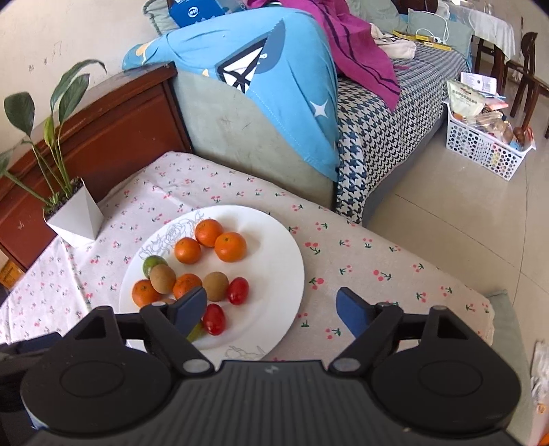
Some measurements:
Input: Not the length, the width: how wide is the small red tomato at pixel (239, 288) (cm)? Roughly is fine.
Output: 2 cm
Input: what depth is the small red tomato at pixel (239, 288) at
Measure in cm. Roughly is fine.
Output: 23 cm
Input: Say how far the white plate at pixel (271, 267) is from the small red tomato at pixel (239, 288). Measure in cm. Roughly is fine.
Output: 4 cm
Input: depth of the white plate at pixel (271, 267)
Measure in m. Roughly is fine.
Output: 0.25 m
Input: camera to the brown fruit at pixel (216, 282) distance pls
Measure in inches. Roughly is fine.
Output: 9 in
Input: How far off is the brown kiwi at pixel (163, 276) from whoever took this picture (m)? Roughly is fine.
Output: 0.23 m
